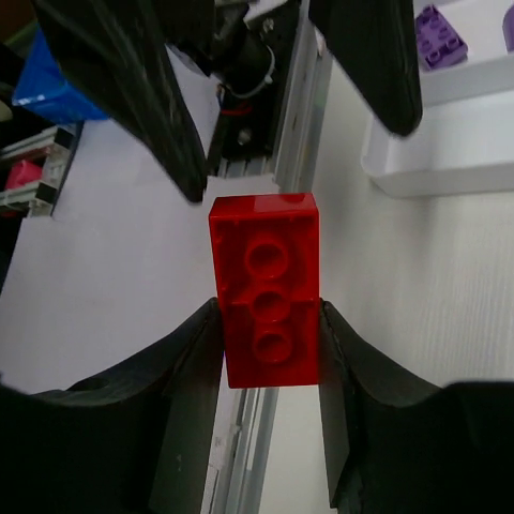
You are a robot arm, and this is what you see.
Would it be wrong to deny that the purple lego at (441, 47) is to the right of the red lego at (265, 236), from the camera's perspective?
Yes.
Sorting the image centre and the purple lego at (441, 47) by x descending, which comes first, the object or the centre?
The object.
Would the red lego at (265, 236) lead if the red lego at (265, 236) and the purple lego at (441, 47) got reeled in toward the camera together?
Yes.
